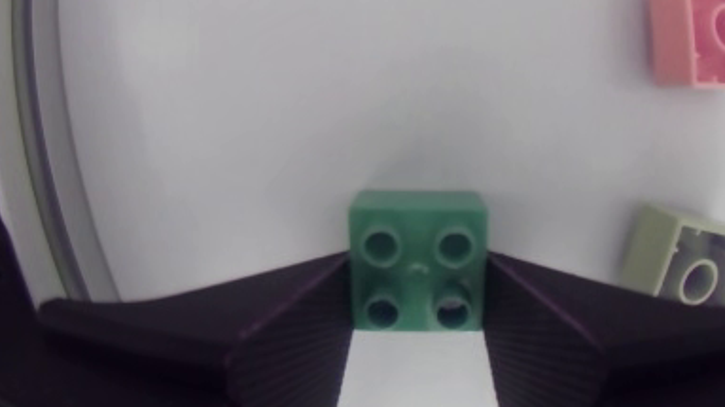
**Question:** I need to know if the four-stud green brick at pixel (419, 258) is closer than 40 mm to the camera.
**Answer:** nope

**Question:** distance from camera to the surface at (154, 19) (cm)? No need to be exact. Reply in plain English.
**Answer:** From the lens, the surface at (154, 19) is about 11 cm away.

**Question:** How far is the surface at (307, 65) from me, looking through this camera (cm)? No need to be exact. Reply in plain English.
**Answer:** The surface at (307, 65) is at a depth of 11 cm.

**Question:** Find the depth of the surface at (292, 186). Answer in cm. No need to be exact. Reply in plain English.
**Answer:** The camera sees the surface at (292, 186) at a depth of 12 cm.

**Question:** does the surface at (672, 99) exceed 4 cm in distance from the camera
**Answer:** yep

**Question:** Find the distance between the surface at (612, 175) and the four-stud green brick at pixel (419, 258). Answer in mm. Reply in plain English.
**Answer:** As the crow flies, the surface at (612, 175) to the four-stud green brick at pixel (419, 258) is 60 mm.

